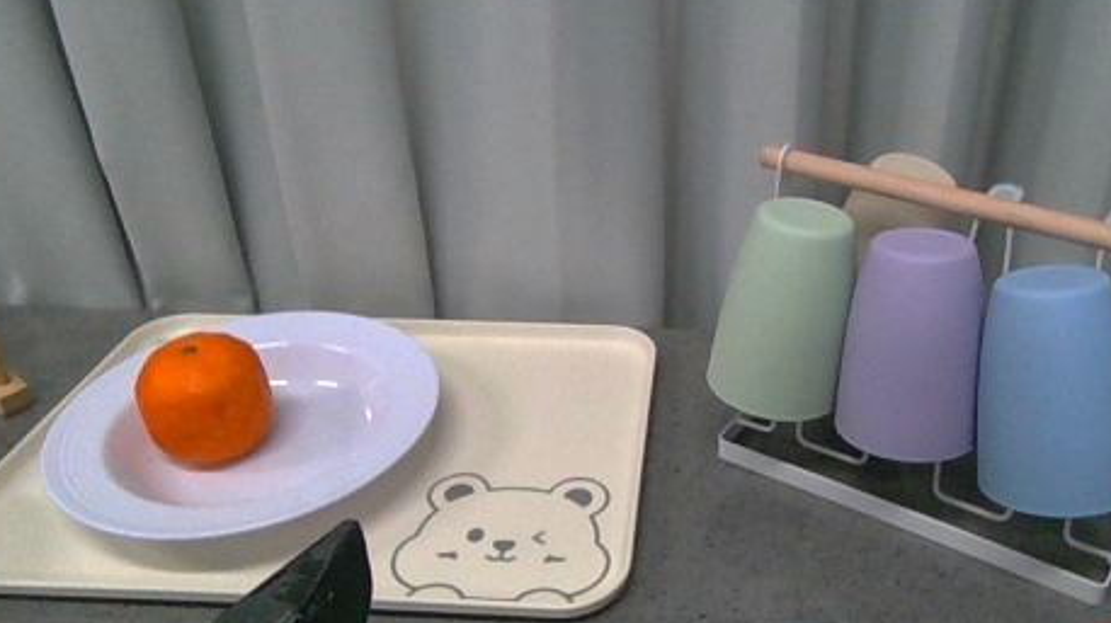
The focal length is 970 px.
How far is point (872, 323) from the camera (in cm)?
48.9
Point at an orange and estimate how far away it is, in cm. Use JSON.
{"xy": [200, 389], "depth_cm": 55.6}
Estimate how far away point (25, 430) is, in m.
0.62
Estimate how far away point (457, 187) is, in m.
0.70
